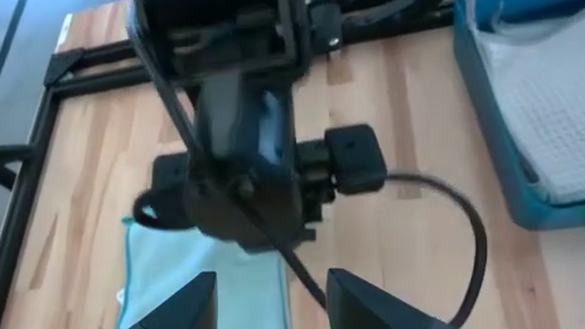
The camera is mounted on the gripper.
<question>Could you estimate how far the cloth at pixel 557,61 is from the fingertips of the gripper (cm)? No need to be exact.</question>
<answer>42 centimeters</answer>
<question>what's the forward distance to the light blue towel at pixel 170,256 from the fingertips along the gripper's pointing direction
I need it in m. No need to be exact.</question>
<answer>0.32 meters</answer>
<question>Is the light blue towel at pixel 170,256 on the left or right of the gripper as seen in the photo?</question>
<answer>left</answer>
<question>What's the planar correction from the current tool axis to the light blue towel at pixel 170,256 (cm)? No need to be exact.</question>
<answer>left by 8 centimeters, down by 14 centimeters</answer>
